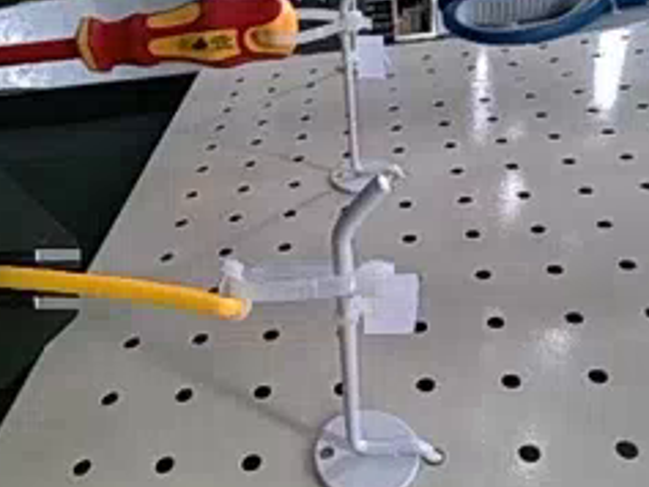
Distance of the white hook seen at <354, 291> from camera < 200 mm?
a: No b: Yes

b

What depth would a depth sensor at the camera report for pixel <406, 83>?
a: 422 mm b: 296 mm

a

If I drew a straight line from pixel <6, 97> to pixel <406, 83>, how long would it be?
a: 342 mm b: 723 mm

a

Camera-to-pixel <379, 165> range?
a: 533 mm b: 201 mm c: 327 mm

c

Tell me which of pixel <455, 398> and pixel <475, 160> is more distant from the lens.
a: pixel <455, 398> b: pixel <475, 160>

b

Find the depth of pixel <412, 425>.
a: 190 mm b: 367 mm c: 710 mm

a

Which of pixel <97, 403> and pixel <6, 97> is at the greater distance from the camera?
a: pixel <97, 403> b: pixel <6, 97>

b

